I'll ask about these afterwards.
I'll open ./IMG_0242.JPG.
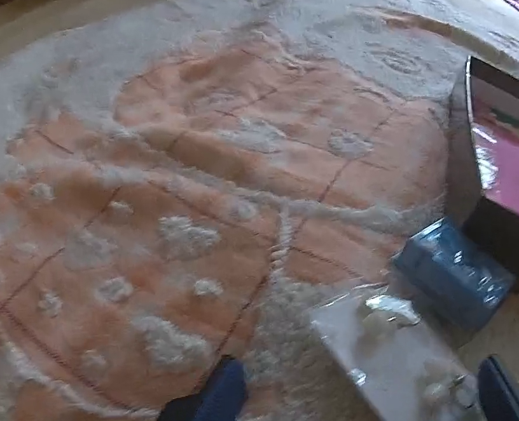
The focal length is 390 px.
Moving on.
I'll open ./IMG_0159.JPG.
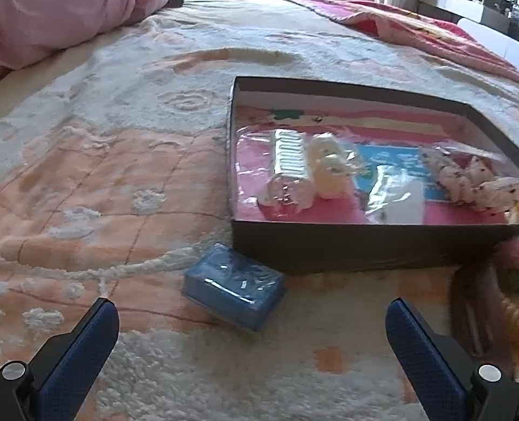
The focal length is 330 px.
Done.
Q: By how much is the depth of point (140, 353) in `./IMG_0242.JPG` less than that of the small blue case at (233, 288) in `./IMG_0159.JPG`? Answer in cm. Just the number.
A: 3
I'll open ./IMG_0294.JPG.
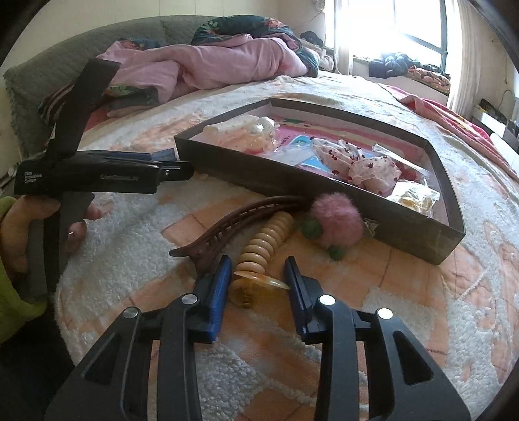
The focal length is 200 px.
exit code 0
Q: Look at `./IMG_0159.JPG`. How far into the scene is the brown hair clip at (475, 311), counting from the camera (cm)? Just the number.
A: 15
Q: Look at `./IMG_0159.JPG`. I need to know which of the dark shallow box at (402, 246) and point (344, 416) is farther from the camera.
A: dark shallow box at (402, 246)
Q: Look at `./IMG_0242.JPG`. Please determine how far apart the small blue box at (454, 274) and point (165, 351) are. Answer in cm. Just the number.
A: 10
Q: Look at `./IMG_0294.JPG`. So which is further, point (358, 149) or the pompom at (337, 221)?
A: point (358, 149)
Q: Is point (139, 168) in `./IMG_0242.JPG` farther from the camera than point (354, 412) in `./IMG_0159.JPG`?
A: yes
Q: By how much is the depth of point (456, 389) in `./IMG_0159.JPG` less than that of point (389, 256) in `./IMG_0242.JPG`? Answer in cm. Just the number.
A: 9
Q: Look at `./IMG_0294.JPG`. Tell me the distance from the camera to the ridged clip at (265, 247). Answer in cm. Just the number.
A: 12
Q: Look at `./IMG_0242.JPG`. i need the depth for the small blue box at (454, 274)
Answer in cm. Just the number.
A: 12
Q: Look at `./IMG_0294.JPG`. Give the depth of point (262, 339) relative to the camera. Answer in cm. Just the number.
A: 9
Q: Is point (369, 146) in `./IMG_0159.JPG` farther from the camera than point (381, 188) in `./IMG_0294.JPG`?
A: yes
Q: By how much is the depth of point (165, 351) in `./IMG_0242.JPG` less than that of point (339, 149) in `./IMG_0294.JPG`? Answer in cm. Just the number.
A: 5
